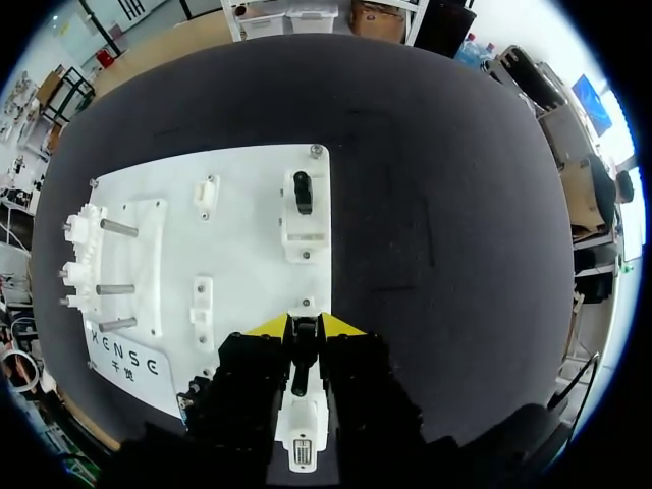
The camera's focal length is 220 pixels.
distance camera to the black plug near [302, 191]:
10.6 centimeters
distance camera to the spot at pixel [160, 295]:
14.1 centimeters
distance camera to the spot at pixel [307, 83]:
18.5 centimeters
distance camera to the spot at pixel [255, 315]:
14.1 centimeters
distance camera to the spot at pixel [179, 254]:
14.7 centimeters
